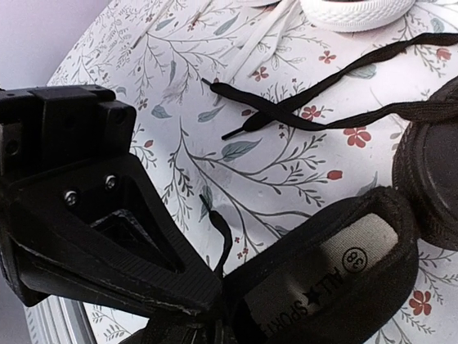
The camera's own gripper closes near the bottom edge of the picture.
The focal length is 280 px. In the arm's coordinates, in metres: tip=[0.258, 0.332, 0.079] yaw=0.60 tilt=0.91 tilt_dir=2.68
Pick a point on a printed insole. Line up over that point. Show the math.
Printed insole: pixel (333, 274)
Going straight down, the gripper lands at: (269, 319)
Offset right in the picture: about 0.036 m
Offset up in the picture: about 0.021 m
Picture right, in the arm's axes = (cos(yaw), sin(yaw)) = (cos(0.60), sin(0.60)) = (0.825, 0.565)
Picture up, in the arm's axes = (-sin(yaw), cos(yaw)) = (-0.565, 0.825)
Move = offset right * picture right + offset up * picture up = 0.036 * (0.825, 0.565) + 0.021 * (-0.565, 0.825) = (0.018, 0.038) m
Target = tip + move = (0.258, 0.332) + (0.018, 0.038) = (0.276, 0.370) m
Length of the move = sqrt(0.018^2 + 0.038^2) = 0.042 m
Lined up before the move (within 0.02 m)? 0.042 >= 0.02, so no
